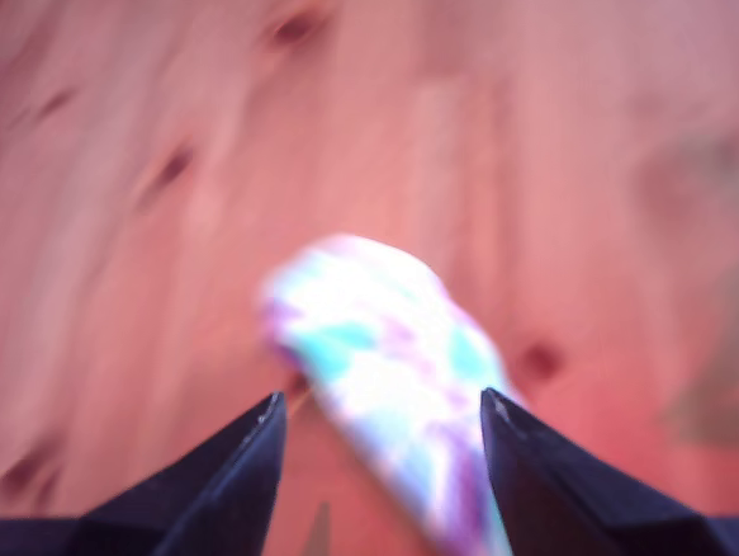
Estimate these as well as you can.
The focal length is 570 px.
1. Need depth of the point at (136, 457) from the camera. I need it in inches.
9.0
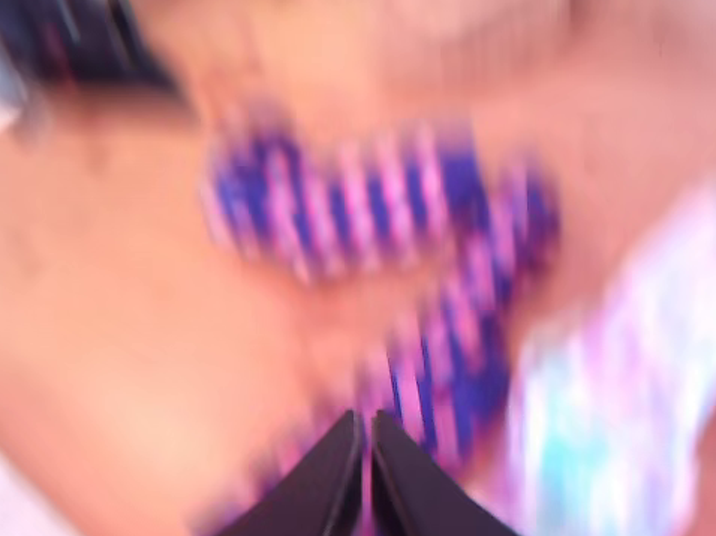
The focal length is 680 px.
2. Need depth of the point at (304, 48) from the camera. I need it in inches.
23.4
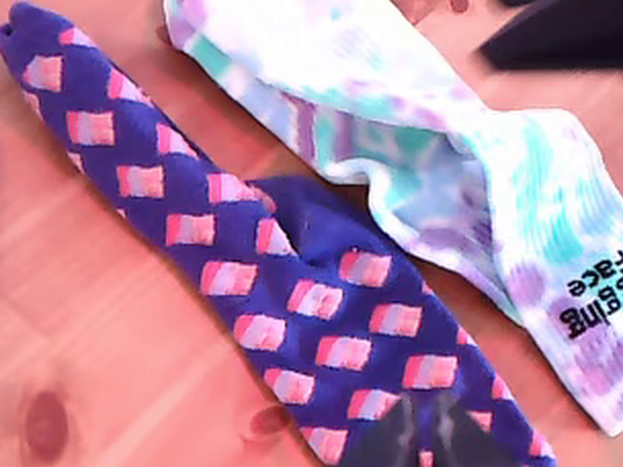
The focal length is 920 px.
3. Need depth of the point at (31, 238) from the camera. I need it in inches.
15.4
